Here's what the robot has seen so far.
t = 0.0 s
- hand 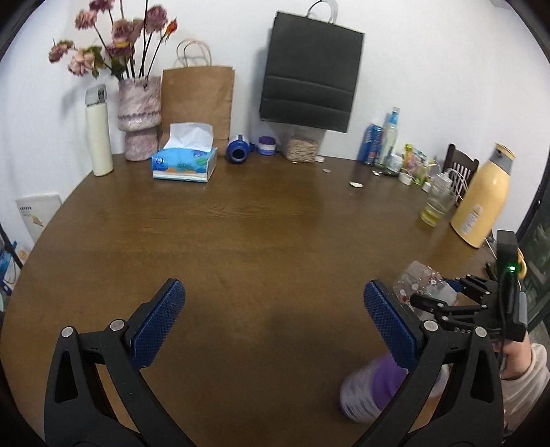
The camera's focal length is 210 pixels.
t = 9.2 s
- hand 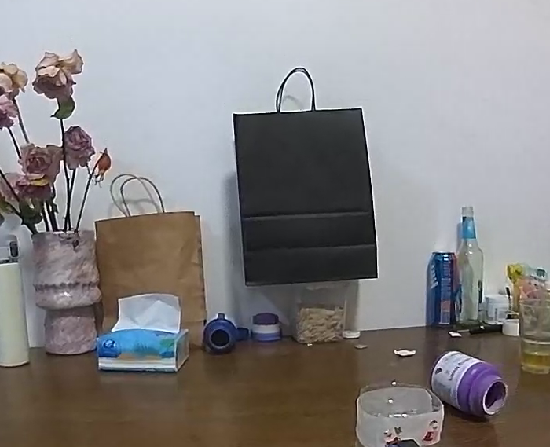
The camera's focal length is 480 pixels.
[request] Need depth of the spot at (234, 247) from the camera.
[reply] approx. 97.9 cm
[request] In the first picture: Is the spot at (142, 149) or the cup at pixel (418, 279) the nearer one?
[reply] the cup at pixel (418, 279)
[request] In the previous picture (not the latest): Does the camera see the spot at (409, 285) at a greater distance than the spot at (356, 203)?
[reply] no
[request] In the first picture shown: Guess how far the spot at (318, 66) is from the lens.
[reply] approx. 43.1 cm
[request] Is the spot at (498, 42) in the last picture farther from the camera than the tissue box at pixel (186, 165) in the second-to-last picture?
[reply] yes
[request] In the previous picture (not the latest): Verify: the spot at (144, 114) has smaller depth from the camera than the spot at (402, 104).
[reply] yes
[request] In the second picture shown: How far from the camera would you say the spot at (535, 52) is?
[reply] approx. 112.1 cm
